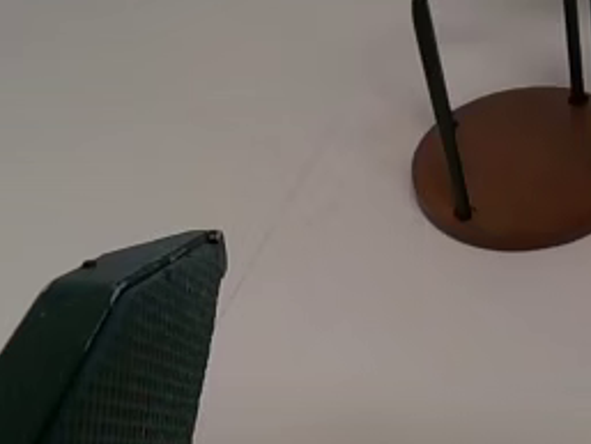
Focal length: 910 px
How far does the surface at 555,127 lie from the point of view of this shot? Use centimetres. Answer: approximately 39.3 cm
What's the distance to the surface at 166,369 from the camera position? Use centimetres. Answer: approximately 8.7 cm
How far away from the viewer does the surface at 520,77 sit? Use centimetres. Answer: approximately 43.3 cm
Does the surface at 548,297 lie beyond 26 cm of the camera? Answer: yes
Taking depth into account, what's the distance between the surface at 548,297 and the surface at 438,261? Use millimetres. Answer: approximately 50 mm
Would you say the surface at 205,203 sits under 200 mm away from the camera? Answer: no
